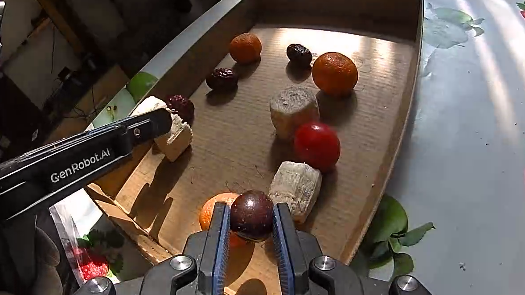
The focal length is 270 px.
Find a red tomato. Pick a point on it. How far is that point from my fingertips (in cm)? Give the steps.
Where the fingertips would meet: at (249, 214), depth ≈ 12.9 cm
Red tomato: at (317, 145), depth ≈ 15.2 cm
Ahead = object depth − fingertip depth = 15.2 − 12.9 = 2.3 cm
Right of the fingertips ≈ 3.9 cm
Down from the fingertips ≈ -3.2 cm
Straight-line distance = √(ahead² + right² + down²) = √(2.3² + 3.9² + (-3.2)²) = 5.5 cm
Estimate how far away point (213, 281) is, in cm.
6.9
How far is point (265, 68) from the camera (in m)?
0.25
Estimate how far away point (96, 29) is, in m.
1.53
